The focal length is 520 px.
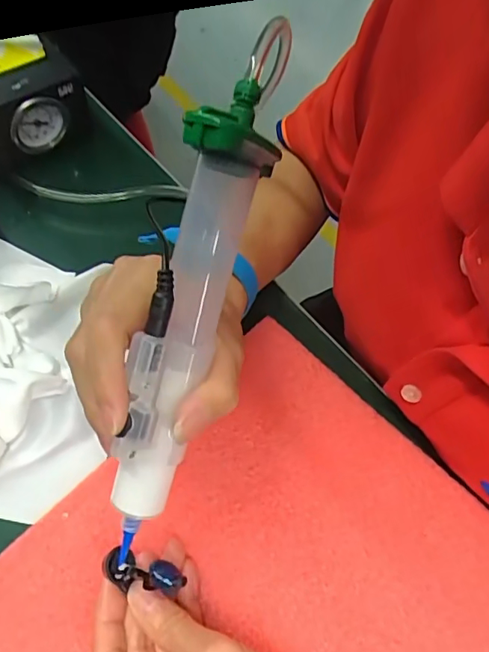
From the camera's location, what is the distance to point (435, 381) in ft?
0.884

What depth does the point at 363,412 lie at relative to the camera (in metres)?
0.323

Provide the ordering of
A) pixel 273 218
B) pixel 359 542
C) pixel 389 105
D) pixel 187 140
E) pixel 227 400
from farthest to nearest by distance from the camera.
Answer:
pixel 273 218, pixel 359 542, pixel 389 105, pixel 227 400, pixel 187 140

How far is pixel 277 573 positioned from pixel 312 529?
30 mm

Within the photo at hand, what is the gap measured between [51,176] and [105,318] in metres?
0.266

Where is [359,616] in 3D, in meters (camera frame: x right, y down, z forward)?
(0.060, 0.153, 0.272)

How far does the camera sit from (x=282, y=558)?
28.1cm

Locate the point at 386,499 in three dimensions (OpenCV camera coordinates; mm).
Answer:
(82, 100, 299)

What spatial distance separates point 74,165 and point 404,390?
30.6 cm

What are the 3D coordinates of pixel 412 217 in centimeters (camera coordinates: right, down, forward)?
(8.8, -5.7, 27.1)

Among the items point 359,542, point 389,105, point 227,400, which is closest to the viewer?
point 227,400

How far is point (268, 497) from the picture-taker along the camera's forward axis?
29.5 cm

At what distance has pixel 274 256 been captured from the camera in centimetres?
34.8

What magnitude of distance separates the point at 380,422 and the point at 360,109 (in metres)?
0.190

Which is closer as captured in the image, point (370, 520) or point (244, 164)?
point (244, 164)

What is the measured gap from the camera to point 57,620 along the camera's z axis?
0.260 m

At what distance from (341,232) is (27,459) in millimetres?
240

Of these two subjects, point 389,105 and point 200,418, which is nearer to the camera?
point 200,418

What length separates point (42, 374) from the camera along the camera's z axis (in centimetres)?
29.9

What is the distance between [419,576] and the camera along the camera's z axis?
28.2 cm

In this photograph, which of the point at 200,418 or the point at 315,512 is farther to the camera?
the point at 315,512

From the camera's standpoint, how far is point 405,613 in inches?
10.81
